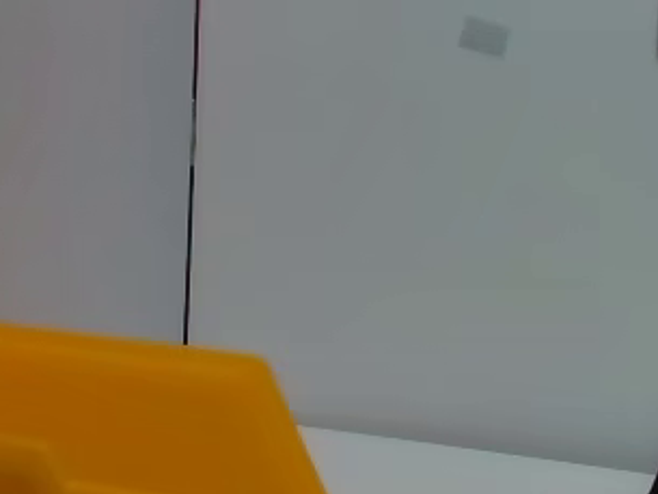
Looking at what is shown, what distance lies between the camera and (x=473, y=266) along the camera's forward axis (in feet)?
2.74

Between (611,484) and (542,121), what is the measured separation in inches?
8.83

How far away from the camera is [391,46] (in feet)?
2.73

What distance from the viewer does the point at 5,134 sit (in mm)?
886

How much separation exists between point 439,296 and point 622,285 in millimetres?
119

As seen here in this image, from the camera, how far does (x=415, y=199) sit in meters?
0.84

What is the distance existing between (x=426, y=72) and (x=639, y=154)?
0.474ft

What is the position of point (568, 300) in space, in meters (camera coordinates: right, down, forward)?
(0.150, 0.034, 0.819)

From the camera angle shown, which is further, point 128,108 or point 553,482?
point 128,108

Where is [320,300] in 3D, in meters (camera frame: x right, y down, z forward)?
(-0.006, 0.036, 0.874)

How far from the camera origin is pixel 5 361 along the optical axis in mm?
562

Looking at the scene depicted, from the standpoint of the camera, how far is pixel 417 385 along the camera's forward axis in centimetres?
86.0

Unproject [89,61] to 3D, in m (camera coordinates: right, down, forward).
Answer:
(-0.157, -0.123, 0.887)

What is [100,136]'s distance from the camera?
89.7cm

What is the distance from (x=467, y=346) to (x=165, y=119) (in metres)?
0.25

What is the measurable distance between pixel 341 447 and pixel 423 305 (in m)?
0.10

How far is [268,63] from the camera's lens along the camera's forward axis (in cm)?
86.1

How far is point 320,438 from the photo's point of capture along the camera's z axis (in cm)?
84.9

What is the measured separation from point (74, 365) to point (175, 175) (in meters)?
0.35

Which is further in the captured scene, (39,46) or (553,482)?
(39,46)
